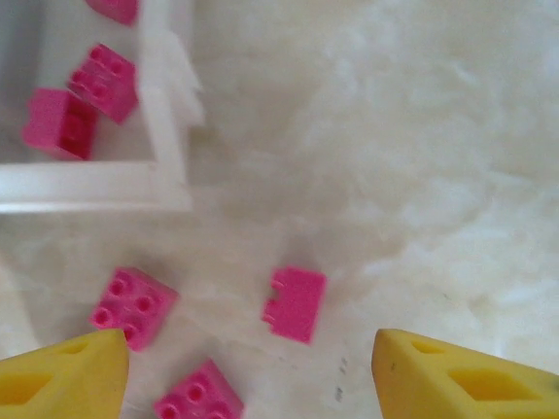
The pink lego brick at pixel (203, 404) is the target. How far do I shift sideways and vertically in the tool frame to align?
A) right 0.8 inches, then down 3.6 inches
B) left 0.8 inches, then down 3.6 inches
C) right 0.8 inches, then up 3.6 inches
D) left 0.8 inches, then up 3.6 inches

B)

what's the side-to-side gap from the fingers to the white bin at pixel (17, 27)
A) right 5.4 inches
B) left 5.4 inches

B)

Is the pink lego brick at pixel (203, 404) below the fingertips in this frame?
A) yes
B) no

A)

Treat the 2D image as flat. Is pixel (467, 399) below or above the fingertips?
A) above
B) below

B)

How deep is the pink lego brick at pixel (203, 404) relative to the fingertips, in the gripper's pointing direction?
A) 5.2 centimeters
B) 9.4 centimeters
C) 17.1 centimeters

A)

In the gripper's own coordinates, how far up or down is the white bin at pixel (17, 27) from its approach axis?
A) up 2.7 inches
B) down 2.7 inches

A)

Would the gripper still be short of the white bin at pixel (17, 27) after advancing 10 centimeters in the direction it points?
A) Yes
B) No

A)

